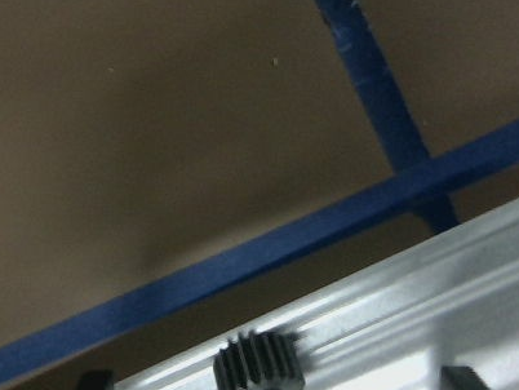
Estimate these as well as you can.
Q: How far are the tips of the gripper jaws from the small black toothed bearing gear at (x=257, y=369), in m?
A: 0.013 m.
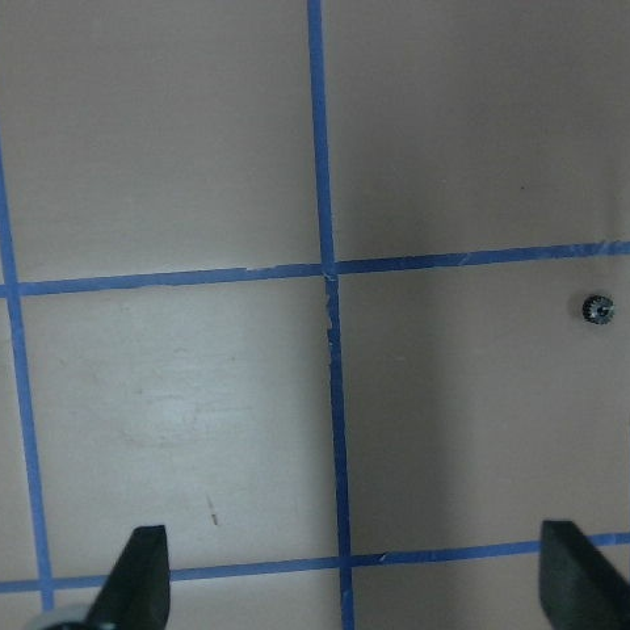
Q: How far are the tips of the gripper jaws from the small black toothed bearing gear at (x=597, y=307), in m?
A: 0.380 m.
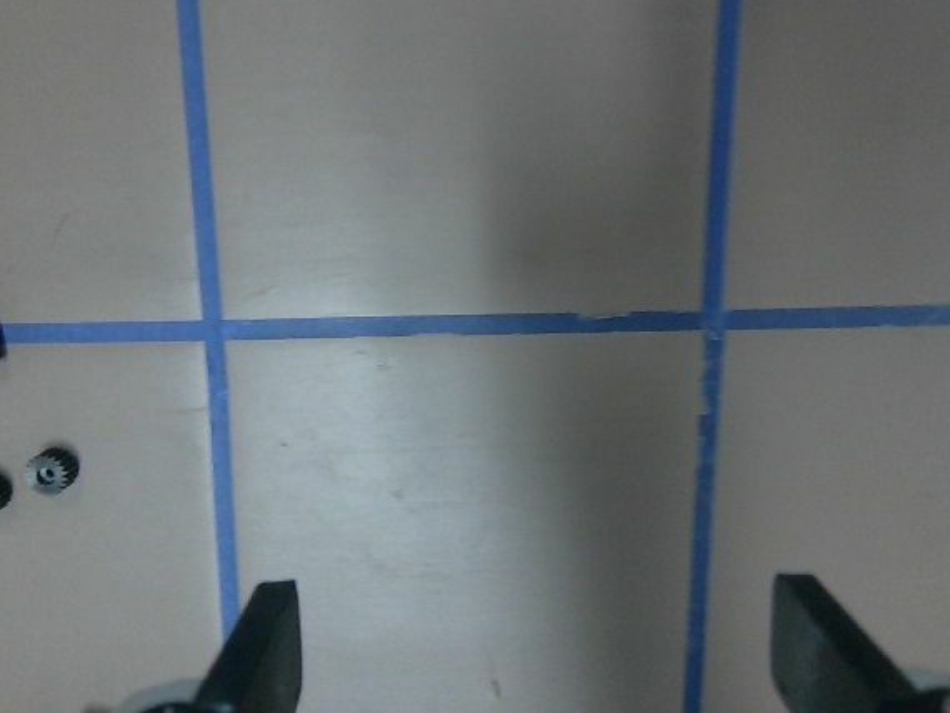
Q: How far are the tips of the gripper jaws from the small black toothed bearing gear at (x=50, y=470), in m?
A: 0.319 m.
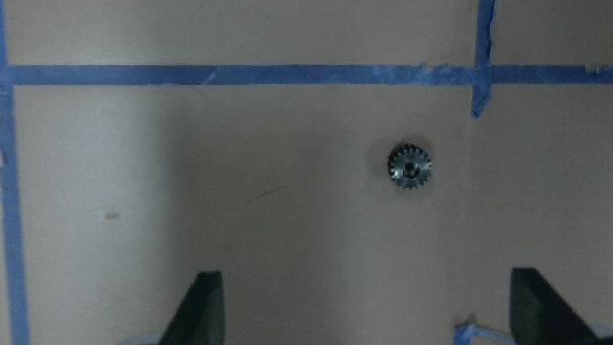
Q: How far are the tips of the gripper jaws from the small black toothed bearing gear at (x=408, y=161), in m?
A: 0.096 m.
